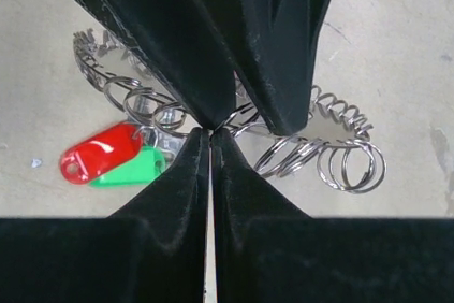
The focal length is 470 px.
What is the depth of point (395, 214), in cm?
32.7
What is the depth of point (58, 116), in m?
0.267
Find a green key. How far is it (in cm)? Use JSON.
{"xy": [142, 168], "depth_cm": 27.4}
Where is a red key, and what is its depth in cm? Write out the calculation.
Location: (111, 148)
Edge pixels: (62, 172), (138, 134)
Apparent size = sqrt((138 - 62)^2 + (172 - 134)^2) = 85 px
Physical size: about 4.8 cm
Depth = focal length * physical size / apparent size = 470 * 4.8 / 85 = 26.5 cm
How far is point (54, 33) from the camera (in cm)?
26.7
